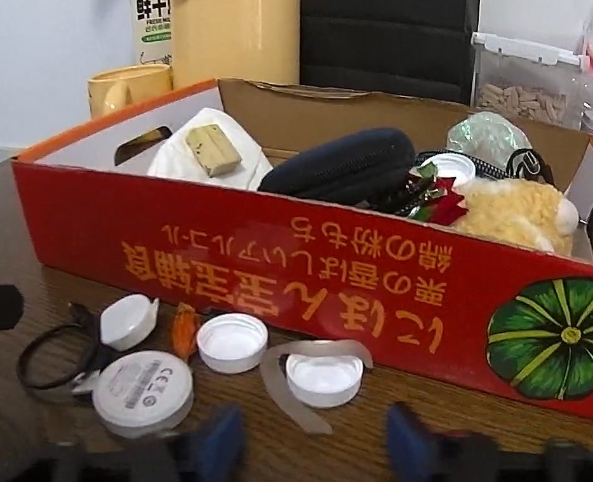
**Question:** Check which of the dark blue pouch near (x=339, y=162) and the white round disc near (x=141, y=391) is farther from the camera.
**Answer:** The dark blue pouch.

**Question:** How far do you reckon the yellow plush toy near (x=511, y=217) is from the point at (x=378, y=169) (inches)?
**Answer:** 2.5in.

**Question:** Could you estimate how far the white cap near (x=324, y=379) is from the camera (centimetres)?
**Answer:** 17.2cm.

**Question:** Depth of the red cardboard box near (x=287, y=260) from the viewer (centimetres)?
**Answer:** 18.2cm.

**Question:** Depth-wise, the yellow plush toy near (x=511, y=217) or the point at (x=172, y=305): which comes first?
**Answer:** The yellow plush toy near (x=511, y=217).

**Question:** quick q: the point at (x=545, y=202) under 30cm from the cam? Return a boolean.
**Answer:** True

